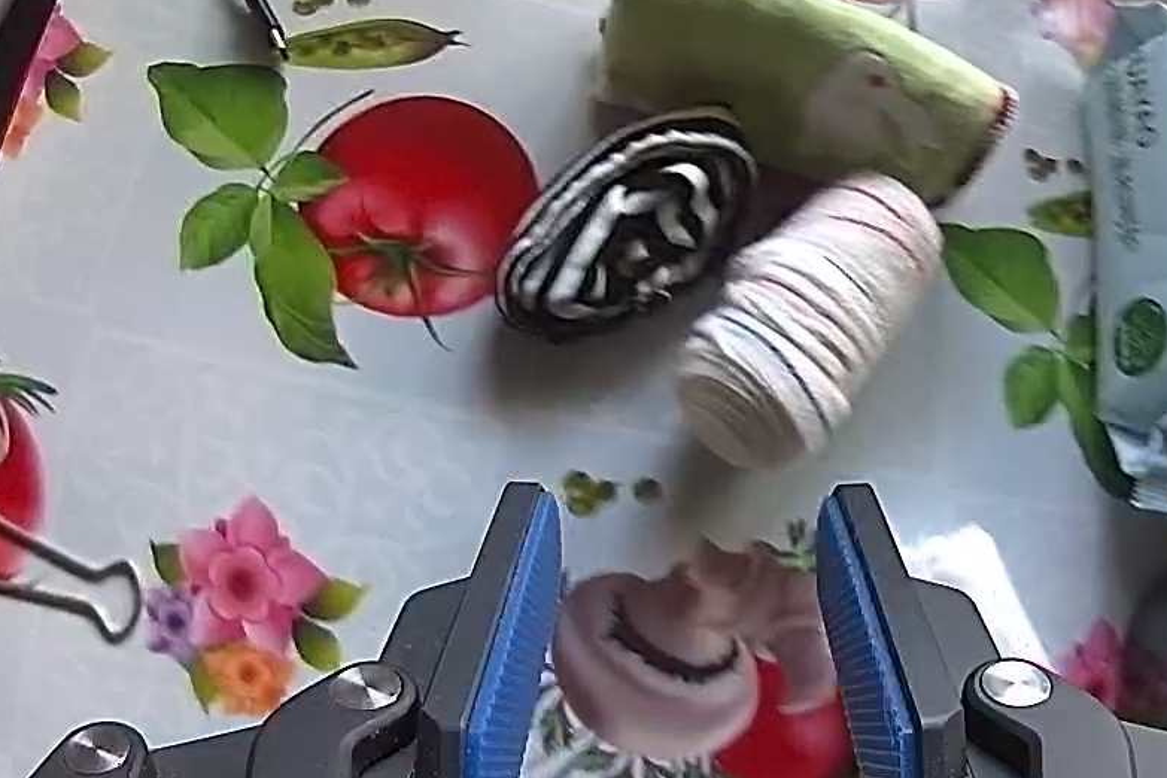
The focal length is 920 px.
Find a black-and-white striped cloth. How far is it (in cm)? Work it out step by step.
Location: (640, 216)
Opposite edges: (501, 311), (747, 147)
Apparent size = √((747 − 501)² + (311 − 147)²) = 296 px
True size ≈ 7.7 cm
Depth = focal length × true size ÷ apparent size = 920 × 7.7 ÷ 296 = 23.9 cm
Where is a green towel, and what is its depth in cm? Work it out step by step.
Location: (830, 88)
Opposite edges: (611, 2), (987, 153)
Apparent size = √((987 − 611)² + (153 − 2)²) = 405 px
True size ≈ 10.8 cm
Depth = focal length × true size ÷ apparent size = 920 × 10.8 ÷ 405 = 24.5 cm
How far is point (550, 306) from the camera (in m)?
0.225
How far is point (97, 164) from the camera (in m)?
0.230
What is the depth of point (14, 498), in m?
0.197
